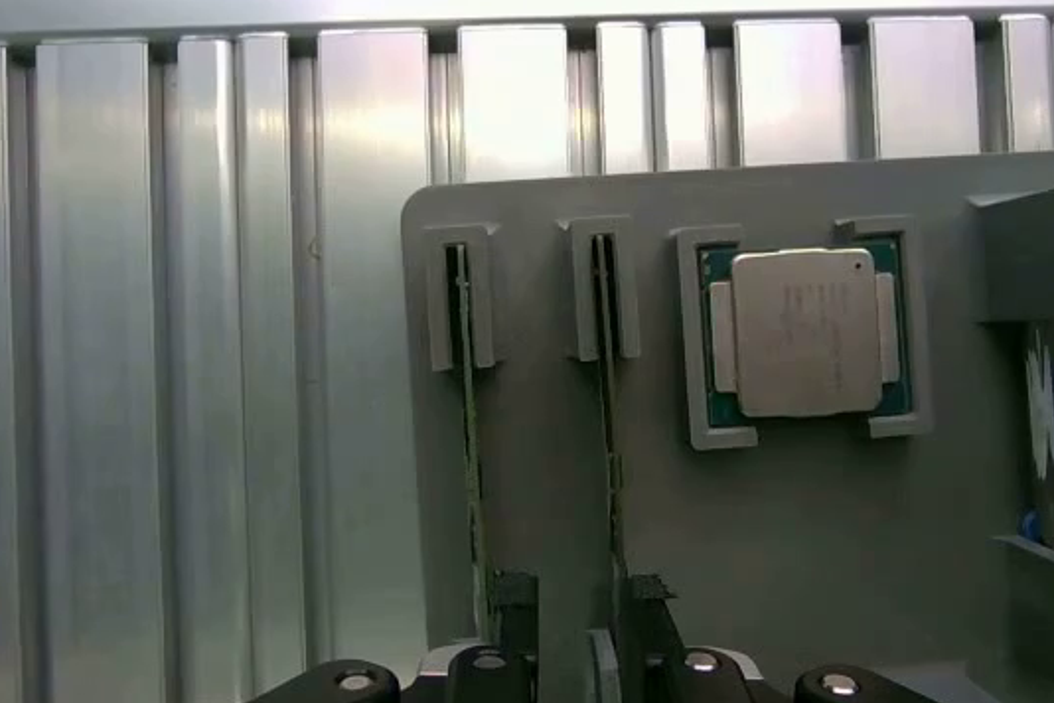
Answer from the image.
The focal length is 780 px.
**Question:** Hey, how wide's the silver processor chip? [centimeters] No need to be exact. Say it as you would aloud.
**Answer:** four centimetres

